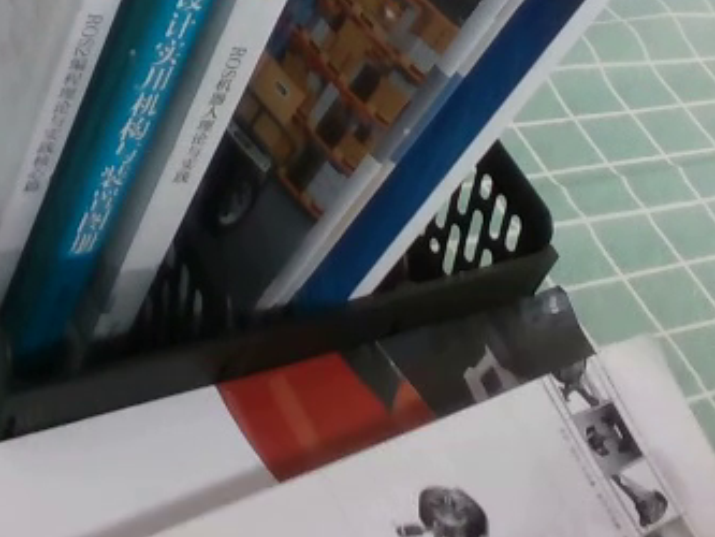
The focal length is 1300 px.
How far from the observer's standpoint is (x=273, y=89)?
0.501 meters

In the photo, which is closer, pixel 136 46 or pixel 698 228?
pixel 136 46

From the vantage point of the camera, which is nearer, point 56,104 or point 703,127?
point 56,104

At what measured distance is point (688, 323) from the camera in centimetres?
73.2

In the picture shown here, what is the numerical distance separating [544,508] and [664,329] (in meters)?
0.251

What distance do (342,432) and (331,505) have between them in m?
0.042

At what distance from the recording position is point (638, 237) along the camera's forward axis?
76.8cm

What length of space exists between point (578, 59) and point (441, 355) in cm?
38.5

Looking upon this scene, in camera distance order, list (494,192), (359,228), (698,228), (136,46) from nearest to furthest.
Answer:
(136,46)
(359,228)
(494,192)
(698,228)

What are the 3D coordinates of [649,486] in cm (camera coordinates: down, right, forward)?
(8.7, 11.6, 52.2)

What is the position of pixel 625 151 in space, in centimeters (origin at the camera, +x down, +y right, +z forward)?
(-7.4, 17.0, 82.0)

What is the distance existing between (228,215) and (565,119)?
35.4 cm

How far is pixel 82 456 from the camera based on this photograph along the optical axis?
46.3cm

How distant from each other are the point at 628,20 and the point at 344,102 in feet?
1.643

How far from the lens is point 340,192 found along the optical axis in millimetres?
492

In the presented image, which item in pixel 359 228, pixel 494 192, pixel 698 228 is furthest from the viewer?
pixel 698 228

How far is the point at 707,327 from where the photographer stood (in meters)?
0.735

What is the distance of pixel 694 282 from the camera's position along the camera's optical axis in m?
0.757

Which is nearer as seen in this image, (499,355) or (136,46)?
(136,46)

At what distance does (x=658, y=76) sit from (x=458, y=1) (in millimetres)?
480

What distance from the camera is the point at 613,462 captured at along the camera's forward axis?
1.721ft

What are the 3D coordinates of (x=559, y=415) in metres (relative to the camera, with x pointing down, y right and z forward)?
(0.060, 0.082, 0.532)

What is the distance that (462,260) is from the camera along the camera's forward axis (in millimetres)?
633
